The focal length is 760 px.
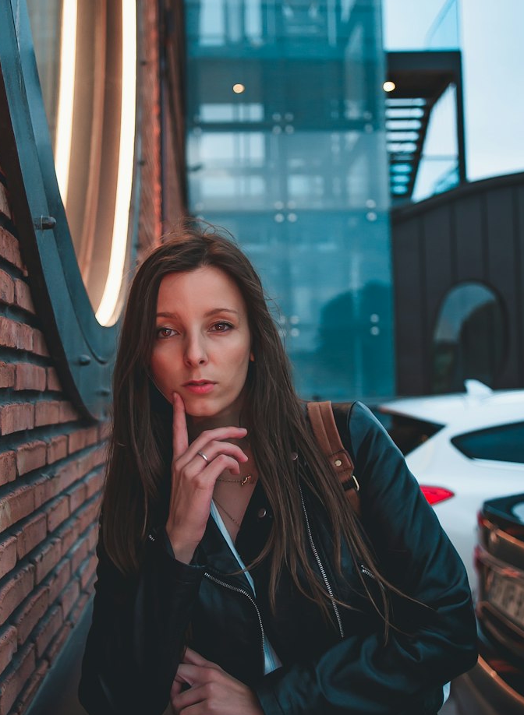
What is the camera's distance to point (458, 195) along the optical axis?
11082 millimetres

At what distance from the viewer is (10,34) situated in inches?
63.0

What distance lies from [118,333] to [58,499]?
1.24m

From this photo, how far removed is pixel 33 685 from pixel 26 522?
408 millimetres

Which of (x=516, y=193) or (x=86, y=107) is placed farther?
(x=516, y=193)

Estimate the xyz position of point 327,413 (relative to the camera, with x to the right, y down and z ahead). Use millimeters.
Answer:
(141, 124, 1660)

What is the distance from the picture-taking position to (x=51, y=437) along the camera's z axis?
2164 mm

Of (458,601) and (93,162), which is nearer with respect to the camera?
(458,601)

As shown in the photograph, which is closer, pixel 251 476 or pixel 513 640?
pixel 251 476

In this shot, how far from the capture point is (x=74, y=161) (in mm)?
3727

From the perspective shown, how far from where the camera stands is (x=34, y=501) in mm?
1912

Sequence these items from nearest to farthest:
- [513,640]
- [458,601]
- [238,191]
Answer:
[458,601]
[513,640]
[238,191]

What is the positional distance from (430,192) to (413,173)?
2.67 m

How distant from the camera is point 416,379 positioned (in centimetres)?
1050

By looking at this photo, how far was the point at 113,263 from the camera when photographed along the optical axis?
12.1ft

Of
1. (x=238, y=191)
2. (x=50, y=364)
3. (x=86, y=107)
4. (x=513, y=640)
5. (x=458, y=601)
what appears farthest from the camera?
(x=238, y=191)

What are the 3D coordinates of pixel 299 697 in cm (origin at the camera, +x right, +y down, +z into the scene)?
(7, 65, 144)

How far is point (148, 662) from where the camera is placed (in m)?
1.48

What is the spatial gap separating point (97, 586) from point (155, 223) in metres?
4.96

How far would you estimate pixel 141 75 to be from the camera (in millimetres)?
4503

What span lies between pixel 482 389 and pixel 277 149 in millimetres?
5636

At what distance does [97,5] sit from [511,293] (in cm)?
828

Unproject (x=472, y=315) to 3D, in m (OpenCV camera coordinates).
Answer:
(2.99, -0.60, 10.99)
